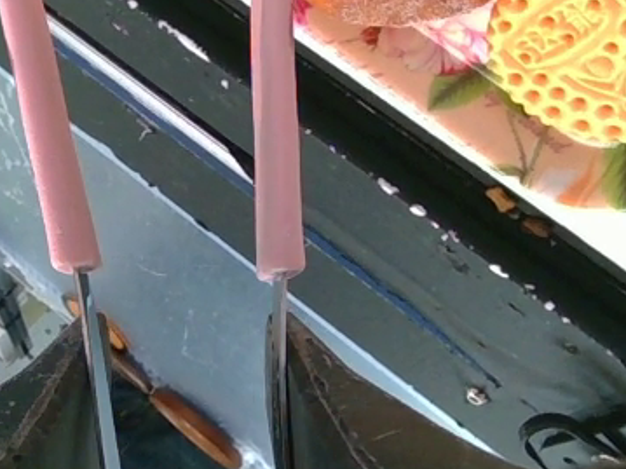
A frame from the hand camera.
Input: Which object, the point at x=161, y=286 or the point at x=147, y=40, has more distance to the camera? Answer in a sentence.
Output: Checking the point at x=161, y=286 against the point at x=147, y=40, the farther from the camera turns out to be the point at x=161, y=286.
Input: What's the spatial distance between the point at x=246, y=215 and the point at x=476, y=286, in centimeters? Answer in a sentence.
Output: The distance from the point at x=246, y=215 to the point at x=476, y=286 is 10.8 centimeters.
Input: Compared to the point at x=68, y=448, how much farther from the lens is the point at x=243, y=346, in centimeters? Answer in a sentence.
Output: The point at x=243, y=346 sits deeper in the scene than the point at x=68, y=448, by 38.3 centimeters.
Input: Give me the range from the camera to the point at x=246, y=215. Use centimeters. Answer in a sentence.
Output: The range from the camera to the point at x=246, y=215 is 33.7 centimeters.
